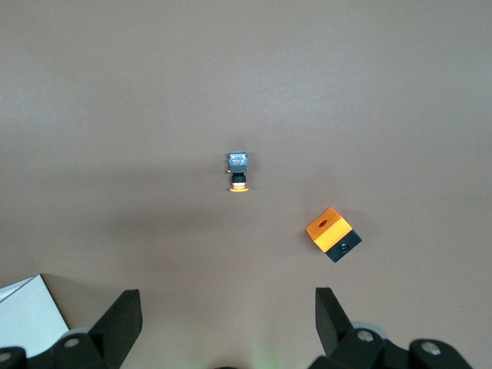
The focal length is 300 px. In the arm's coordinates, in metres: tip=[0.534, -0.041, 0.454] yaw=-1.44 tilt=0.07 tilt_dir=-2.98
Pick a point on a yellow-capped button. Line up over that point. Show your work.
Yellow-capped button: pixel (239, 173)
Spot straight below the gripper: (239, 176)
Error right in the picture ≈ 0.000 m
Error up in the picture ≈ 0.006 m
Picture right, in the arm's axes = (cos(yaw), sin(yaw)) = (cos(-1.44), sin(-1.44)) = (0.130, -0.991)
Picture up, in the arm's axes = (-sin(yaw), cos(yaw)) = (0.991, 0.130)
Move = error right × picture right + error up × picture up = 0.000 × (0.130, -0.991) + 0.006 × (0.991, 0.130) = (0.006, 0.001) m
Goal = tip + move = (0.534, -0.041) + (0.006, 0.001) = (0.540, -0.040) m
Length of the move = √(0.006² + 0.001²) = 0.006 m
Already lined up (within 0.02 m)? 0.006 < 0.02, so yes
